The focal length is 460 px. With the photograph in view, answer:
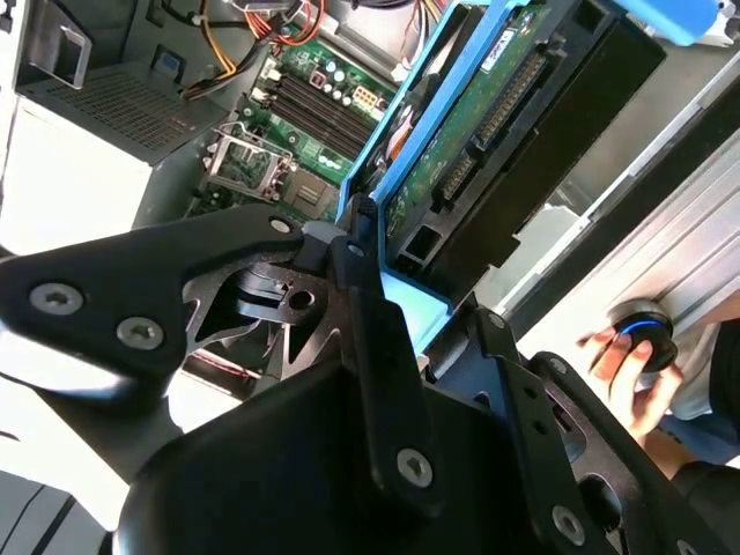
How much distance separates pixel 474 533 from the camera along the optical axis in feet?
0.223

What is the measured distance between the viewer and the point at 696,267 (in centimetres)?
46.7

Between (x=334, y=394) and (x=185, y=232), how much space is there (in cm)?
4.5

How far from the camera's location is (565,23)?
0.103 metres

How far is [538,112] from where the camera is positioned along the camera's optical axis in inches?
4.31

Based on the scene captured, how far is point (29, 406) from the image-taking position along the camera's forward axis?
0.209ft

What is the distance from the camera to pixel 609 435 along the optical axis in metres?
0.104

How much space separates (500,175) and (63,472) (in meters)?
0.109

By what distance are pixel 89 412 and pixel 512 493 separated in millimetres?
66

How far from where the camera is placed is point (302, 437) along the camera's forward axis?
0.069 metres

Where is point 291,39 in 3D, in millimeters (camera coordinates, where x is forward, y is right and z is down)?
(343, -58, -178)

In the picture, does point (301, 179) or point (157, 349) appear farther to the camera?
point (301, 179)

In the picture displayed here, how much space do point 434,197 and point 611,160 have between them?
224mm

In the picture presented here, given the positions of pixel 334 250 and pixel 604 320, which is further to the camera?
pixel 604 320

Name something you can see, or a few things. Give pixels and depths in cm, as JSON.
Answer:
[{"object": "disk", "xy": [486, 126], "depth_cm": 11.6}, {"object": "round black knob", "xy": [641, 337], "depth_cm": 47.0}]

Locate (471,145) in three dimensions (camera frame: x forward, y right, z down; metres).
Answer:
(0.119, 0.027, -0.034)

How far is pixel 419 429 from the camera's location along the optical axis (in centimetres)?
7.2

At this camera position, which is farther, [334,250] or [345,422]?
[334,250]
